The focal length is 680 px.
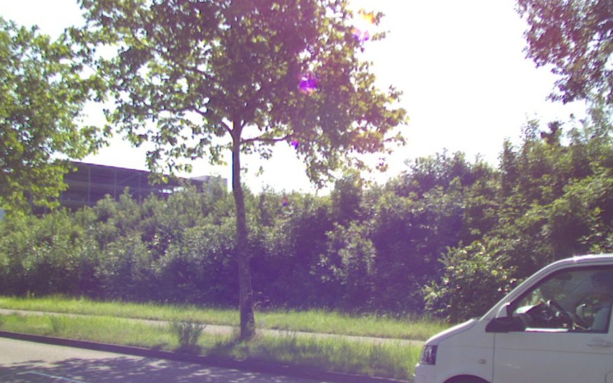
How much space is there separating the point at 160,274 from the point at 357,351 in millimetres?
22509

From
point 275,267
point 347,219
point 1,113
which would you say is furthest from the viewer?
point 347,219

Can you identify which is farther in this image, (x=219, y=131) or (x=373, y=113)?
(x=219, y=131)

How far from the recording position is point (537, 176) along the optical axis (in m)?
29.0

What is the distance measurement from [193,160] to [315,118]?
5.38 meters

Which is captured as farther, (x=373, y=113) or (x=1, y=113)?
(x=1, y=113)

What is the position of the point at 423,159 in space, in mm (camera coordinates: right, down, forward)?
(5199, -1373, 31304)

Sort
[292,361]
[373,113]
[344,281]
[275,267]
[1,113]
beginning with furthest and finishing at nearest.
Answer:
1. [275,267]
2. [344,281]
3. [1,113]
4. [373,113]
5. [292,361]

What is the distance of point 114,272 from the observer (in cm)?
3576

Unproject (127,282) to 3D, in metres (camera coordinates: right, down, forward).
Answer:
(-9.61, 4.72, 35.66)

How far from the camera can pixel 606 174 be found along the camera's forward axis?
2503 centimetres

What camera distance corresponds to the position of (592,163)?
28.0 meters

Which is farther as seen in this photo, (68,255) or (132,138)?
(68,255)

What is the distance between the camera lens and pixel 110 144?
17.3m

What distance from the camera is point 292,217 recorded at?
3077cm

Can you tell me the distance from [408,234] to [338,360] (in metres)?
16.0

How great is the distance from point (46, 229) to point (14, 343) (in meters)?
31.9

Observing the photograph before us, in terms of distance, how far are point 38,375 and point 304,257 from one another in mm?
19608

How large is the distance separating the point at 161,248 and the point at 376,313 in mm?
16923

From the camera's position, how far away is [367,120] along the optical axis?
15422 millimetres

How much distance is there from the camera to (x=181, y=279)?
3228 centimetres

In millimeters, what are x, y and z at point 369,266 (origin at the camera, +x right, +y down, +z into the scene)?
(2406, 2846, 26336)

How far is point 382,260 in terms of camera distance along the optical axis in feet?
89.6
